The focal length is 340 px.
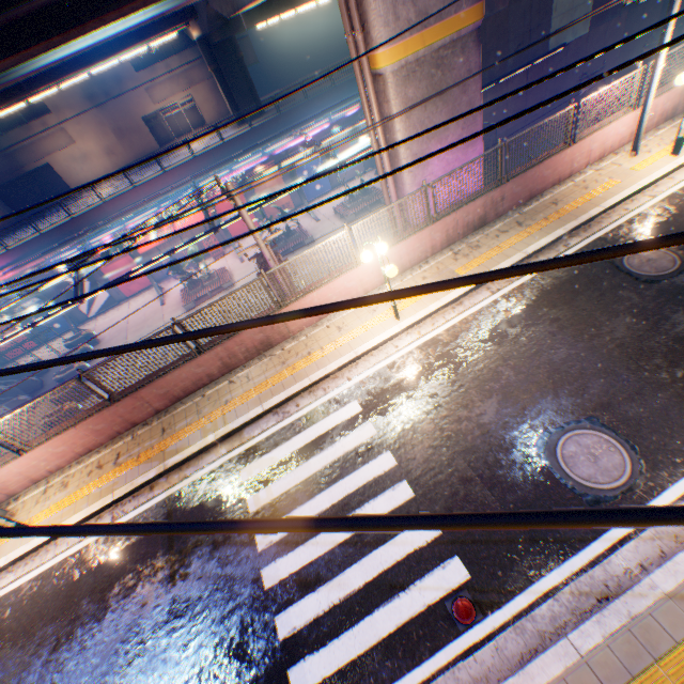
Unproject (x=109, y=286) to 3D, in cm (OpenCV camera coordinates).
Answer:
(-267, -63, 393)

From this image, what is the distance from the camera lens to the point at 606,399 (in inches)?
256

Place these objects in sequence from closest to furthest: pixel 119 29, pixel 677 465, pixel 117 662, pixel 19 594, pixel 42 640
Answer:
pixel 677 465 < pixel 117 662 < pixel 42 640 < pixel 19 594 < pixel 119 29

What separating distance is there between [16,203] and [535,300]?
183 ft

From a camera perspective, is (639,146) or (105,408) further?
(639,146)

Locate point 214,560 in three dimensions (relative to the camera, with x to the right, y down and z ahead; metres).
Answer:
(-2.53, 4.33, 6.77)

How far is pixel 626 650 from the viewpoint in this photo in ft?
13.9

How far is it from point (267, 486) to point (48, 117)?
48.9m

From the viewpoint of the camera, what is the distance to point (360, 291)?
1030 centimetres

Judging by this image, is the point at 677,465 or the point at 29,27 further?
the point at 29,27

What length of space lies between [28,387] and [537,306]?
31.3 meters

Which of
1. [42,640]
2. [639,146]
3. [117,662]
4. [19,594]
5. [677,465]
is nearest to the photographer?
[677,465]

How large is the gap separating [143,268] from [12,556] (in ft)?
38.8

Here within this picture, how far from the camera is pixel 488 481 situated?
6184mm

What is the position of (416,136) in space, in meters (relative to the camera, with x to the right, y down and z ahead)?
(0.78, -2.17, 3.61)

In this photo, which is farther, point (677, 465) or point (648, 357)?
point (648, 357)

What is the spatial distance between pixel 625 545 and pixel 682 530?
31.5 inches

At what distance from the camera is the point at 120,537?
7781 millimetres

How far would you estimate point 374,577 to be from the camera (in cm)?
575

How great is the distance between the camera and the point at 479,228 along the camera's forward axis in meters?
10.8

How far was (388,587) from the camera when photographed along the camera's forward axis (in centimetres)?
560

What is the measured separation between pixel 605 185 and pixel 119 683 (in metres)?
16.6

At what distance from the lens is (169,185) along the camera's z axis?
26.4m
